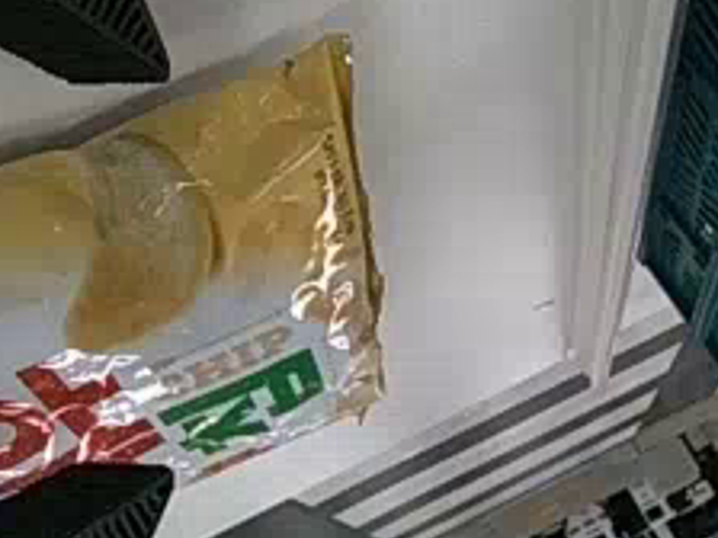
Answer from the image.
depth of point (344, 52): 19.4cm.
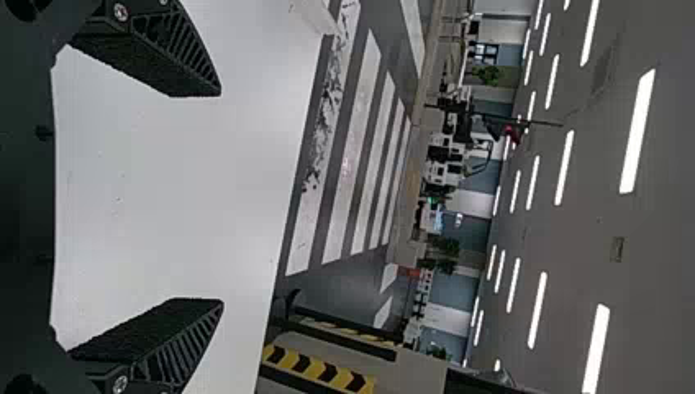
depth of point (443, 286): 1404.8cm.
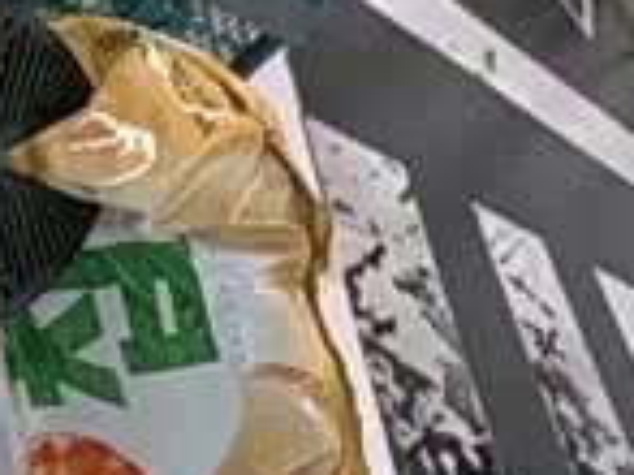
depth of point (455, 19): 395.2cm.
